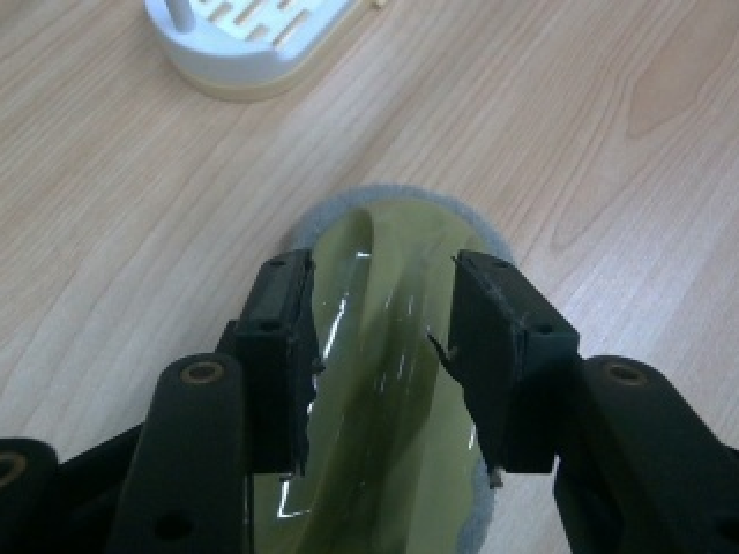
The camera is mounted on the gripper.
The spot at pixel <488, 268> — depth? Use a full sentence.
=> In this image, the depth of the spot at pixel <488, 268> is roughly 3.9 in.
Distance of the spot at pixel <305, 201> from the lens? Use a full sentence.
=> The distance from the camera to the spot at pixel <305, 201> is 7.4 in.
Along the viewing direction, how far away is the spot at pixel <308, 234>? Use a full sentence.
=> The distance between the lens and the spot at pixel <308, 234> is 7.1 in.
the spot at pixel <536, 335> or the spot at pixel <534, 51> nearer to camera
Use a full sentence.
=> In the depth comparison of the spot at pixel <536, 335> and the spot at pixel <534, 51>, the closer one is the spot at pixel <536, 335>.
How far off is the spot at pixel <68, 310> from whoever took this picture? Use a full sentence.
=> In camera coordinates, the spot at pixel <68, 310> has a depth of 6.7 in.
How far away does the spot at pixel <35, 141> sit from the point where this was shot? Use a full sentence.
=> Looking through the camera, the spot at pixel <35, 141> is about 7.4 in away.
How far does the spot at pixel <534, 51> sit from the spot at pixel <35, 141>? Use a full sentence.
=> A straight line from the spot at pixel <35, 141> to the spot at pixel <534, 51> would be 8.0 in long.
